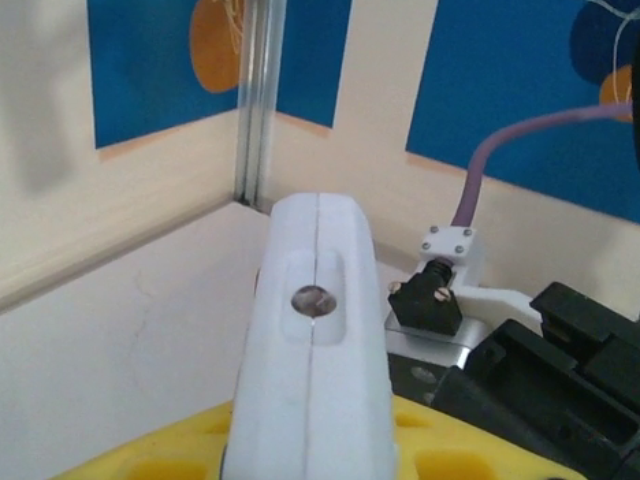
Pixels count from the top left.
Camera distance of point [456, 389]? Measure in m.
0.131 m
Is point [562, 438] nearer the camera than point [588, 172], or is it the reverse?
point [562, 438]
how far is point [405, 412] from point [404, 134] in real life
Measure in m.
0.646 m
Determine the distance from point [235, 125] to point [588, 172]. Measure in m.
0.469 m
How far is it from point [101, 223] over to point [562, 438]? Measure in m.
0.590 m
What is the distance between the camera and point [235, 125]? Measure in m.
0.782 m
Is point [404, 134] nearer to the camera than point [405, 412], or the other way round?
point [405, 412]
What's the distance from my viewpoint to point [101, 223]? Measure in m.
0.621 m
